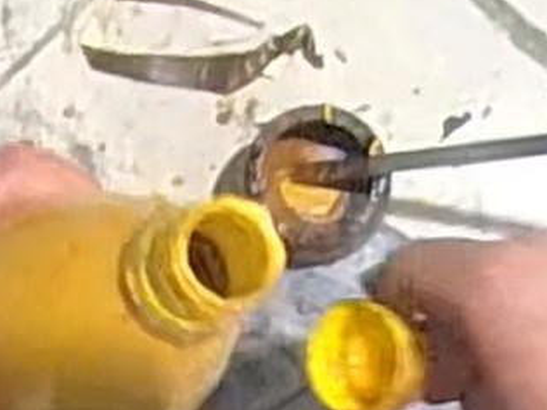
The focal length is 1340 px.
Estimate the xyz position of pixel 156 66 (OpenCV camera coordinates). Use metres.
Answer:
(-0.049, -0.058, 0.563)

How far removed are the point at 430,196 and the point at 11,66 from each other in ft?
0.605

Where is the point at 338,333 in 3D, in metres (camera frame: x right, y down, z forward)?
(0.017, 0.033, 0.349)

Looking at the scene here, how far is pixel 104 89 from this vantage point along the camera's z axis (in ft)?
1.853

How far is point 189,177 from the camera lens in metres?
0.559

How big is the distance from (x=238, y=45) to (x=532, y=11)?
0.125 metres

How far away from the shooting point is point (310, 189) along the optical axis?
0.536 metres

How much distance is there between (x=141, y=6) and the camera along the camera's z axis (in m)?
0.568

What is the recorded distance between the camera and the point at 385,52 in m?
0.562

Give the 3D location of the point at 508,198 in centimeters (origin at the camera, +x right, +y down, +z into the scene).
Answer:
(9.8, -0.3, 55.5)

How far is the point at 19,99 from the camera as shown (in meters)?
0.566

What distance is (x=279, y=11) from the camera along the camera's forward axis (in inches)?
22.15

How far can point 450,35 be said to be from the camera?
0.561m

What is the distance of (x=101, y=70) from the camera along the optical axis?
56.6 cm
